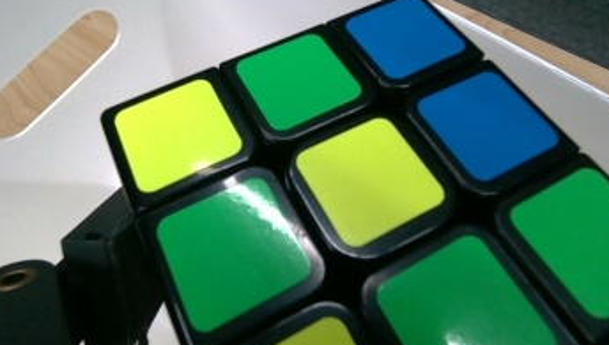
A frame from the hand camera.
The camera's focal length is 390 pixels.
What's the z-distance of the bin seen at (x=34, y=165) from the camera in inches?
Answer: 8.2
How much distance separates the camera from the puzzle cube seen at (x=370, y=181) in inches?
Answer: 2.7
Along the viewing direction, how far away is the spot at (x=39, y=154) in inches?
Answer: 8.2
What depth does the camera see the spot at (x=103, y=101) at in inches?
Answer: 8.8
Range to the spot at (x=188, y=23) in inches?
Answer: 8.9
How far away does the spot at (x=39, y=135) sit from the point where this was shot in inches?
Answer: 7.9
In this picture, how far from the camera is the spot at (x=91, y=181) in inches?
Answer: 9.8
